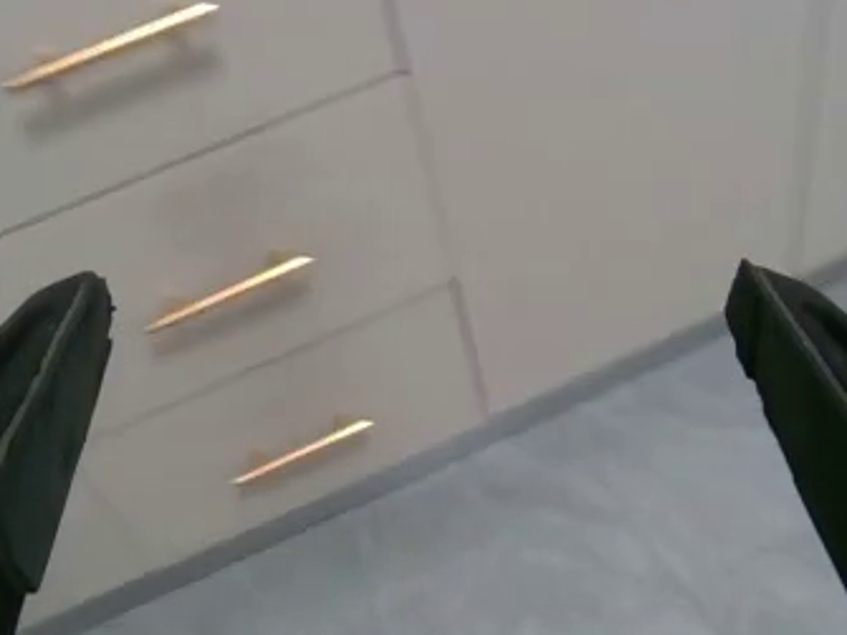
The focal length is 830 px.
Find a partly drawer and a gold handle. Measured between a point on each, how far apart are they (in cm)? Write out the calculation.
Partly drawer: at (329, 413), depth: about 91.1 cm
Gold handle: at (195, 11), depth: about 59.4 cm
Difference across the image: about 33.9 cm
Depth difference = 91.1 - 59.4 = 31.7 cm
Distance = sqrt(difference across the image^2 + depth difference^2) = sqrt(33.9^2 + 31.7^2) = 46.4 cm
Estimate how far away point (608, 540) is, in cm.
90.9
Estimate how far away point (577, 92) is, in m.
0.774
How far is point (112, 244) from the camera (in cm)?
68.7
